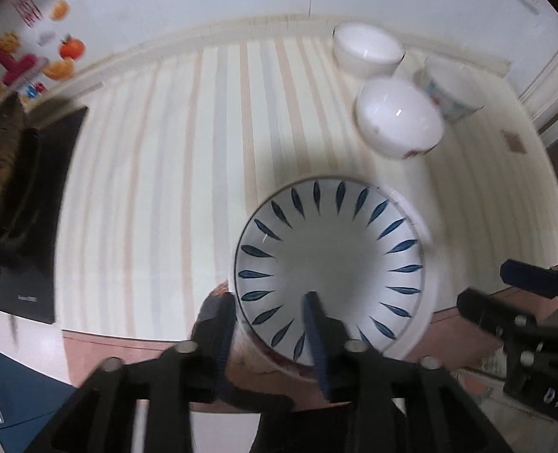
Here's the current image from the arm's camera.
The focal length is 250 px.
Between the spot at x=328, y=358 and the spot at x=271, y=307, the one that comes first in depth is the spot at x=328, y=358.
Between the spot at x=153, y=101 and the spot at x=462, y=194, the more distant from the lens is the spot at x=153, y=101.
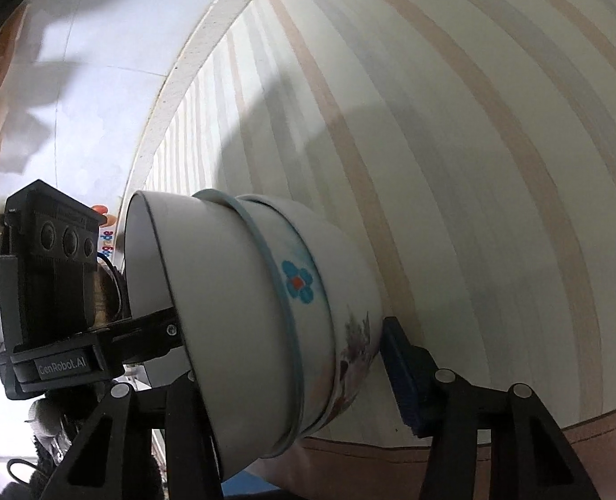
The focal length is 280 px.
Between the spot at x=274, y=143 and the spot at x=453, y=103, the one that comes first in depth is the spot at x=453, y=103.
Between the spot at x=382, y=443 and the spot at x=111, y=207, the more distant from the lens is the spot at x=111, y=207.
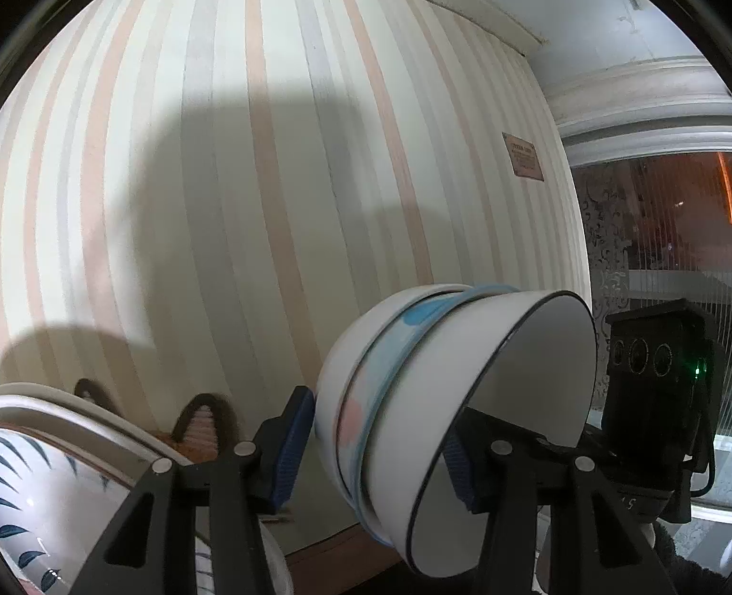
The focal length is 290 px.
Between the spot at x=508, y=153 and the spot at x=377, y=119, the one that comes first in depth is the spot at x=377, y=119.
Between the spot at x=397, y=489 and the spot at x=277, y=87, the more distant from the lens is the spot at x=277, y=87.
